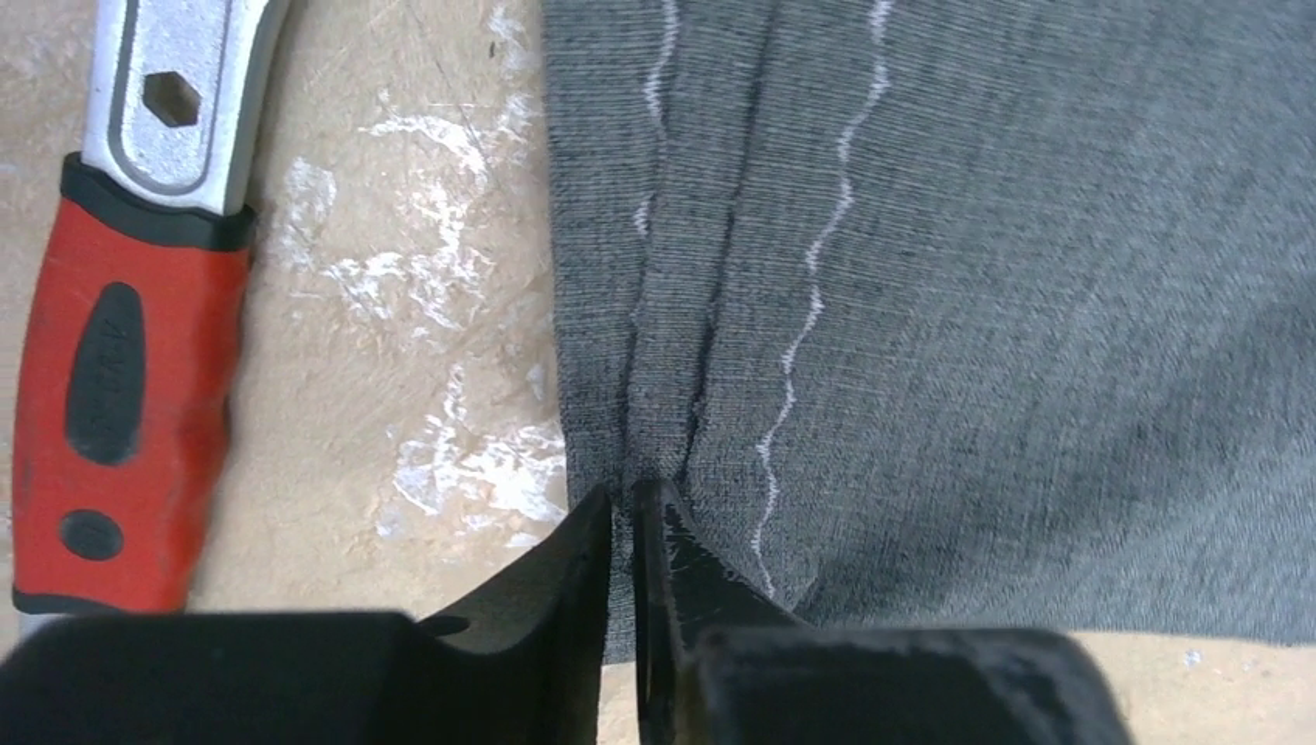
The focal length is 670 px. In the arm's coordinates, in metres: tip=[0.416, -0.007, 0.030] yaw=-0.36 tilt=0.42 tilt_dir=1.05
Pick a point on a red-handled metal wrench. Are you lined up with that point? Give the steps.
Red-handled metal wrench: pixel (129, 349)
Going straight down, the gripper lands at: (632, 475)
Error right in the picture ≈ -0.095 m
Error up in the picture ≈ 0.037 m
Picture right, in the arm's axes = (cos(yaw), sin(yaw)) = (cos(-0.36), sin(-0.36)) = (0.936, -0.352)
Picture up, in the arm's axes = (-sin(yaw), cos(yaw)) = (0.352, 0.936)
Move = error right × picture right + error up × picture up = -0.095 × (0.936, -0.352) + 0.037 × (0.352, 0.936) = (-0.076, 0.068) m
Goal = tip + move = (0.416, -0.007) + (-0.076, 0.068) = (0.340, 0.061) m
Length of the move = √((-0.076)² + 0.068²) = 0.102 m
Lined up (within 0.02 m)? 0.102 ≥ 0.02, so no
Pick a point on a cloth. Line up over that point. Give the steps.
Cloth: pixel (935, 218)
Going straight down, the gripper lands at: (632, 475)
Error right in the picture ≈ 0.064 m
Error up in the picture ≈ 0.058 m
Picture right, in the arm's axes = (cos(yaw), sin(yaw)) = (cos(-0.36), sin(-0.36)) = (0.936, -0.352)
Picture up, in the arm's axes = (-sin(yaw), cos(yaw)) = (0.352, 0.936)
Move = error right × picture right + error up × picture up = 0.064 × (0.936, -0.352) + 0.058 × (0.352, 0.936) = (0.080, 0.032) m
Goal = tip + move = (0.416, -0.007) + (0.080, 0.032) = (0.496, 0.025) m
Length of the move = √(0.080² + 0.032²) = 0.086 m
Lined up before the move (within 0.02 m)? 0.086 ≥ 0.02, so no
